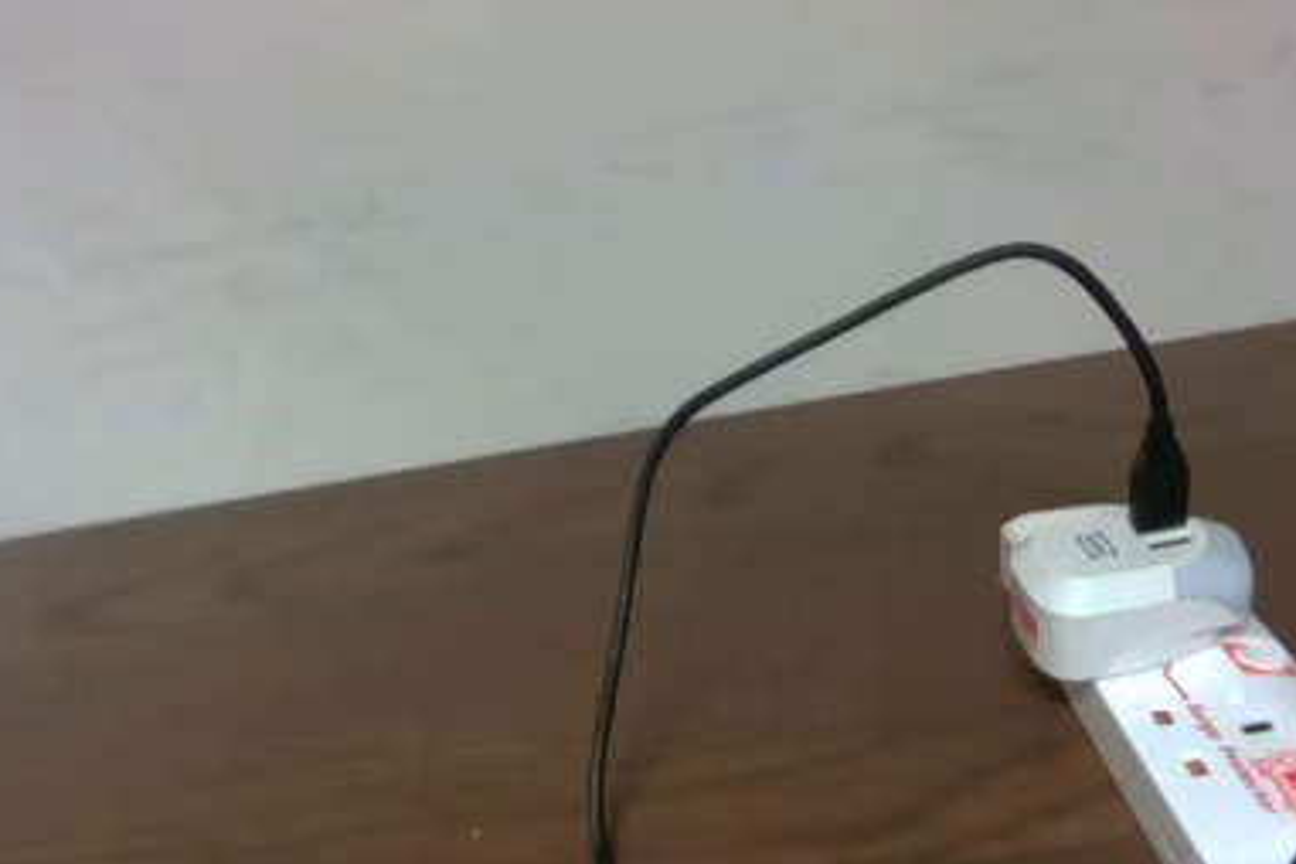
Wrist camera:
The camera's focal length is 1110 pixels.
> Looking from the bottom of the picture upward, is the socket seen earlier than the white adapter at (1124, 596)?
Yes
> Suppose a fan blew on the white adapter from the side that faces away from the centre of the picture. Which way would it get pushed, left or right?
Left
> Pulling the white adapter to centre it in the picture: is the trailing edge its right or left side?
Right
